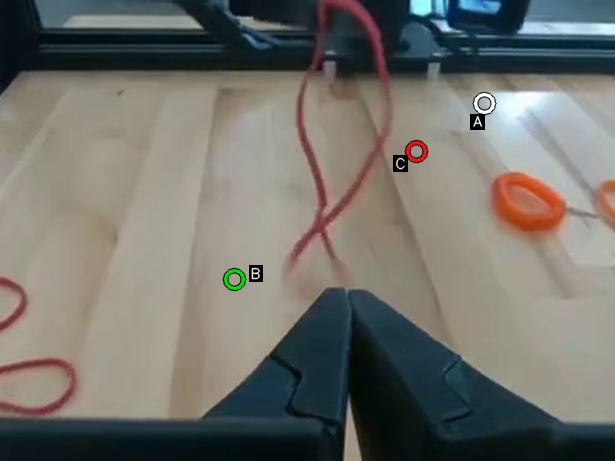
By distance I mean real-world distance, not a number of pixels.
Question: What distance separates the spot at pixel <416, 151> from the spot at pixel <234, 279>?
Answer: The spot at pixel <416, 151> and the spot at pixel <234, 279> are 20.3 centimetres apart.

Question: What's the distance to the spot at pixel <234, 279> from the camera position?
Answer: The z-distance from the camera to the spot at pixel <234, 279> is 31.2 centimetres.

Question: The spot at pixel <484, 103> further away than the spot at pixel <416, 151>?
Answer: Yep.

